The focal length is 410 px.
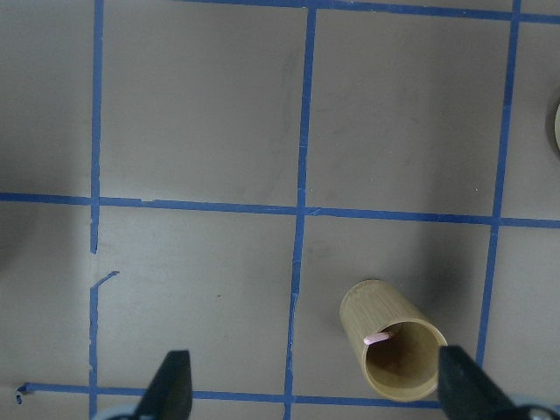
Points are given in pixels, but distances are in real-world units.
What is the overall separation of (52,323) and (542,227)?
2.012ft

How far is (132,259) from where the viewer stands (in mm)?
494

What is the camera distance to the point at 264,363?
0.51 m

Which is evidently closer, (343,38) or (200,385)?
(343,38)

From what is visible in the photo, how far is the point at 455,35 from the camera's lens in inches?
18.52

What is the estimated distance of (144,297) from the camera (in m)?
0.50

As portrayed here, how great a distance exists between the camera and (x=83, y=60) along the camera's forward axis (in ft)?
1.54

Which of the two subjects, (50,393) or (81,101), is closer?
(81,101)

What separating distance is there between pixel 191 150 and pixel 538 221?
42.9cm

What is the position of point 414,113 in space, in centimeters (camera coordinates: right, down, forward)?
(15.6, -11.4, 48.0)

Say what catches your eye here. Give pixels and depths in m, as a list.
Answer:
- cylinder [394,351]: 0.469 m

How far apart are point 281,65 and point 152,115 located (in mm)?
161

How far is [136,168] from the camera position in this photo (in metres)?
0.48

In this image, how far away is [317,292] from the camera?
501mm

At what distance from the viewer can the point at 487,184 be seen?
49.0cm

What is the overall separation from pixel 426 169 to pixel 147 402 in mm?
442

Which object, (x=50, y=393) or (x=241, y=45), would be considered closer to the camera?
(x=241, y=45)

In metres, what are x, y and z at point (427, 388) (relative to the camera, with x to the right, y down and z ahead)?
(0.141, 0.172, 0.393)
